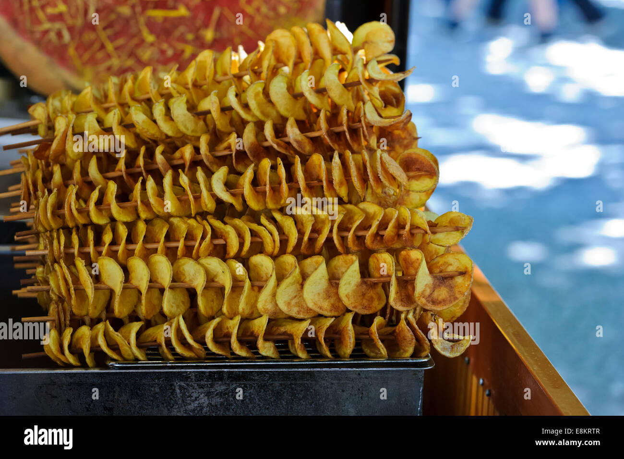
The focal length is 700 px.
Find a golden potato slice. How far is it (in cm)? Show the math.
Pixel: (291, 288)
Edges: (282, 254), (299, 318)
Size in pixels = sqrt((299 - 282)**2 + (318 - 254)**2) = 66 px
Real size ~ 5.1 cm
Distance from the camera = focal length * real size / size in pixels = 700 * 5.1 / 66 = 54.1 cm
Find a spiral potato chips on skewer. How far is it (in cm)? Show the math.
Pixel: (242, 211)
Edges: (24, 214), (470, 217)
Size in pixels = sqrt((470 - 24)**2 + (217 - 214)**2) = 446 px
Real size ~ 36.5 cm
Distance from the camera = focal length * real size / size in pixels = 700 * 36.5 / 446 = 57.3 cm
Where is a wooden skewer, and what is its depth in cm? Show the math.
Pixel: (222, 241)
Edges: (14, 257), (463, 229)
Size in pixels = sqrt((463 - 14)**2 + (257 - 229)**2) = 450 px
Real size ~ 36.5 cm
Distance from the camera = focal length * real size / size in pixels = 700 * 36.5 / 450 = 56.8 cm
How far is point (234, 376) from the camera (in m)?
0.551
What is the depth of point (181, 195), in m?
0.585
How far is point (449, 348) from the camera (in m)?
0.544
